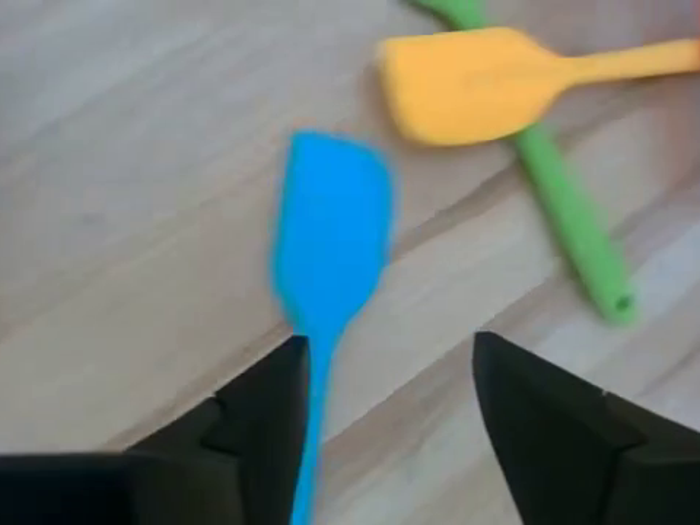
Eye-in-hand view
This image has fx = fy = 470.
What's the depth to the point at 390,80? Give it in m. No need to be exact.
The distance between the lens and the point at 390,80 is 0.15 metres.
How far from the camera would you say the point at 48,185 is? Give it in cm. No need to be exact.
The camera sees the point at 48,185 at a depth of 13 centimetres.
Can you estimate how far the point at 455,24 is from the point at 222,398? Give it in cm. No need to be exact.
Between the point at 222,398 and the point at 455,24, the distance is 15 centimetres.
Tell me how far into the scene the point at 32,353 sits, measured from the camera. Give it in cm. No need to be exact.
In this image, the depth of the point at 32,353 is roughly 13 centimetres.
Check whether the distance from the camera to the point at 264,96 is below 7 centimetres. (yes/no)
no
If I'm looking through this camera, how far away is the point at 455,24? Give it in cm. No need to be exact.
Measured from the camera, the point at 455,24 is 16 centimetres away.
